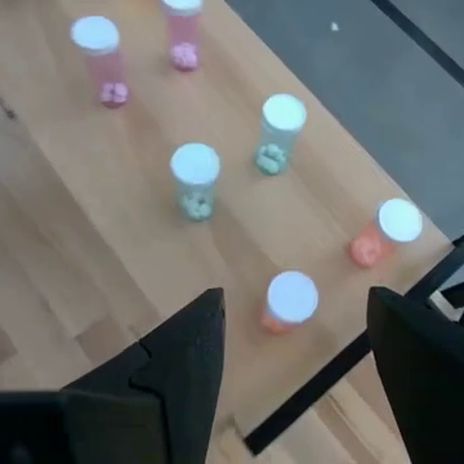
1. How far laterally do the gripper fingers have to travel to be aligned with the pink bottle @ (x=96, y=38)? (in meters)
left: 0.115
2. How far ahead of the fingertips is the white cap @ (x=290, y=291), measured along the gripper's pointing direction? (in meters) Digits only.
0.095
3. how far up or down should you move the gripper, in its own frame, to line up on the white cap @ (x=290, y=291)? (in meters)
down: 0.049
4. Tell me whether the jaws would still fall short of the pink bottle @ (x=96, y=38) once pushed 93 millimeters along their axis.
Yes.
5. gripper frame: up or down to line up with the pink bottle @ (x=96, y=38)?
up
